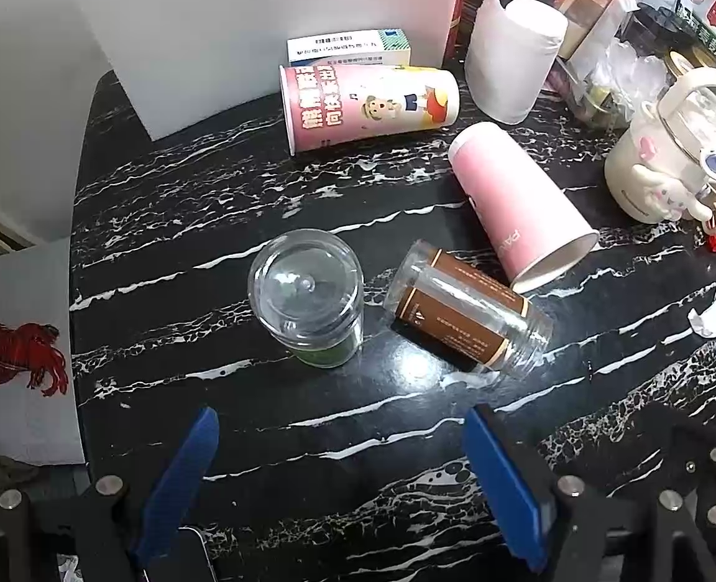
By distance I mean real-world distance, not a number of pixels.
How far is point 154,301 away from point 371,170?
0.25 m

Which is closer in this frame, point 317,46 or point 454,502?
point 454,502

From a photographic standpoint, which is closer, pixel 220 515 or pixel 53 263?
pixel 220 515

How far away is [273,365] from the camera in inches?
12.38

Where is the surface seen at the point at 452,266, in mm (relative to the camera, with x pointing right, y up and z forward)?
(70, 18, 276)

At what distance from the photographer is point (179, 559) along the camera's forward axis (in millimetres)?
250

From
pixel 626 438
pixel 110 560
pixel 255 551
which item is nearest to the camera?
pixel 110 560

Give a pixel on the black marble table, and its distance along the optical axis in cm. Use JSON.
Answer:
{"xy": [237, 461], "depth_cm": 28.8}

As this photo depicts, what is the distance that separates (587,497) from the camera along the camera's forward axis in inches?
2.77

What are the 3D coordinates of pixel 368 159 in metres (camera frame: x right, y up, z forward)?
(0.012, 0.135, 0.377)

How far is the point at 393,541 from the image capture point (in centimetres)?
26.7

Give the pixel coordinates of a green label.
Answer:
(328, 354)

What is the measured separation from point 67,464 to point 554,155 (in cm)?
103.5

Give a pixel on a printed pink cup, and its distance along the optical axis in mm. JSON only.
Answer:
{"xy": [367, 107], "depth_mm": 322}

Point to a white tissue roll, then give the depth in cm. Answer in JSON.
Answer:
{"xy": [513, 60], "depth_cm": 31.3}

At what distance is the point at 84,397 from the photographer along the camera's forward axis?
301mm

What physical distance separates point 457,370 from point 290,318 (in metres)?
0.18

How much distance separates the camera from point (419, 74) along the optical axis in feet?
1.08

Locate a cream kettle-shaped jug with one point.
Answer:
(671, 149)

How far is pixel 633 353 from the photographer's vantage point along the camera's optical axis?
0.31m

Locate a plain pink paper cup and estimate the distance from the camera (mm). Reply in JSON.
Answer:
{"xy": [520, 206], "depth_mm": 277}

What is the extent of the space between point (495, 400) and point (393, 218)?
190 mm

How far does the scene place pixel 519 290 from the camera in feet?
1.06
